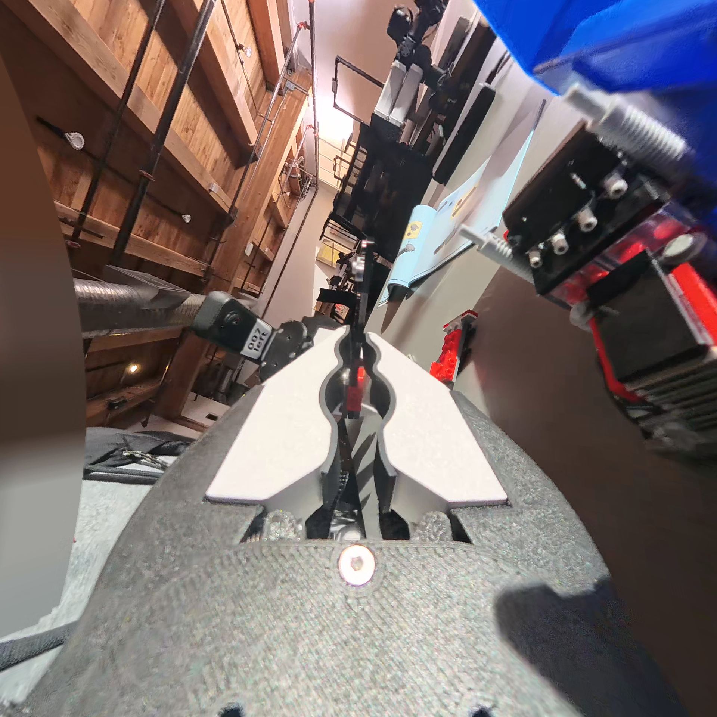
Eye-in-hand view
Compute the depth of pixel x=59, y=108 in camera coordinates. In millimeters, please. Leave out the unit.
2384
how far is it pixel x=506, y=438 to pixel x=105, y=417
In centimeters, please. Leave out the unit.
562.7
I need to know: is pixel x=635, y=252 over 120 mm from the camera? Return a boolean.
False
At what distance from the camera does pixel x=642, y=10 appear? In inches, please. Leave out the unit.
3.6
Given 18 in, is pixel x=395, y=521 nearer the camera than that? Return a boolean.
True
